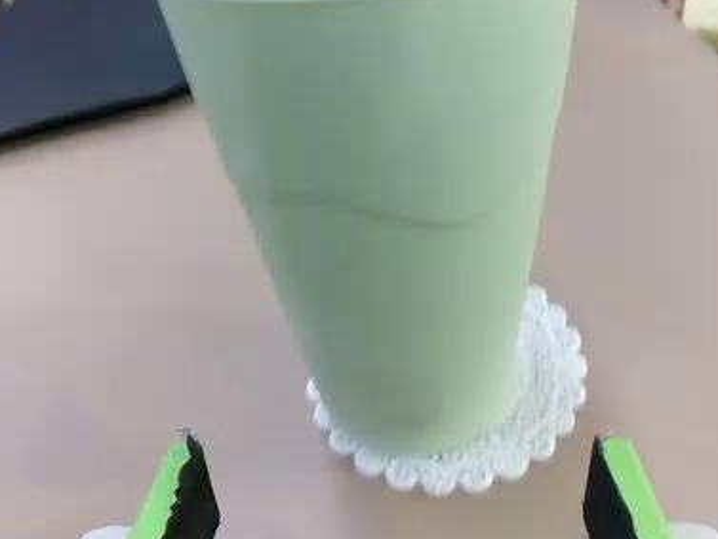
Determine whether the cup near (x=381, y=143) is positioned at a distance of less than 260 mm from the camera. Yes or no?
Yes.
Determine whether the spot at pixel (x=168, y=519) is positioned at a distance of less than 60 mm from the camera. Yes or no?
No.
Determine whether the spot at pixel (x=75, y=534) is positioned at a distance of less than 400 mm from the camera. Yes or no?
Yes.
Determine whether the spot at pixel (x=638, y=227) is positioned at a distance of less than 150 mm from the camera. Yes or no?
No.
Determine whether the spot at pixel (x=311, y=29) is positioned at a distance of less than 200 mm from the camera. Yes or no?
Yes.
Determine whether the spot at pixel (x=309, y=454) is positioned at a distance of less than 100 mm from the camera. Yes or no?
No.
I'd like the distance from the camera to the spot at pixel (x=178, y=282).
Depth: 282 mm.
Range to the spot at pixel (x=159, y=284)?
Close to 282 mm.
